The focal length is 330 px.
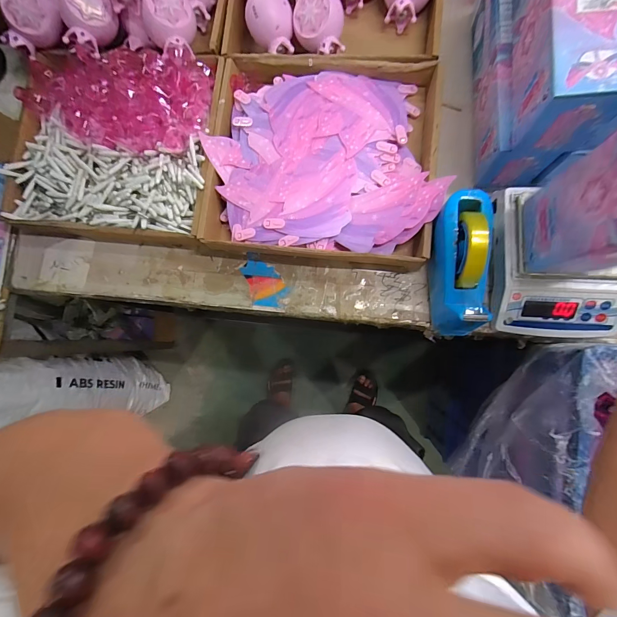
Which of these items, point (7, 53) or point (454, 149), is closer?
point (454, 149)

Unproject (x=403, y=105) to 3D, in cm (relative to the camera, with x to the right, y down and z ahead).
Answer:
(16.8, -36.0, 58.9)

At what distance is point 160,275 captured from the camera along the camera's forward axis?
620 mm

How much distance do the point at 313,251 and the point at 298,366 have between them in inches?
32.46

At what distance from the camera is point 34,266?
2.143 feet

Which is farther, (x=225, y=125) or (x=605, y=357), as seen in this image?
(x=225, y=125)

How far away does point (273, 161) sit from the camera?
572mm

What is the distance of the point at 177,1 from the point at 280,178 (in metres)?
0.350

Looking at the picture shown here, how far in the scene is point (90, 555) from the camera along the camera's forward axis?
0.080m

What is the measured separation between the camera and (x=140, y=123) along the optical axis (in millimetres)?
543

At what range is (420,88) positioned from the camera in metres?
0.608

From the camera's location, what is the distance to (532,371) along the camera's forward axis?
0.518 metres

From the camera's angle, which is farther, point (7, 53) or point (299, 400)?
point (299, 400)

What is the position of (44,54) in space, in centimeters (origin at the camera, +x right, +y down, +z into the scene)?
(-51.8, -49.8, 65.0)

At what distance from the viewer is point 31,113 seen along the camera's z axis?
0.639m

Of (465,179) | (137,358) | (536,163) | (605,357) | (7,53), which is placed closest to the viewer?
(605,357)

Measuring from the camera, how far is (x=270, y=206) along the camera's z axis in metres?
0.567

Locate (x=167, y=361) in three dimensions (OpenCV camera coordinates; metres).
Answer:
(-0.571, 0.216, 1.339)

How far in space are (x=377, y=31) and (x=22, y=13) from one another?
64.3cm

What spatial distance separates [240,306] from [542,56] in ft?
1.760

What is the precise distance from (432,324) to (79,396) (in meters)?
1.014

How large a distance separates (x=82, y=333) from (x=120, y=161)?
0.548m

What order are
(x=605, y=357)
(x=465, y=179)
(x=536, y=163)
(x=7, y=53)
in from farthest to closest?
(x=7, y=53) → (x=465, y=179) → (x=536, y=163) → (x=605, y=357)
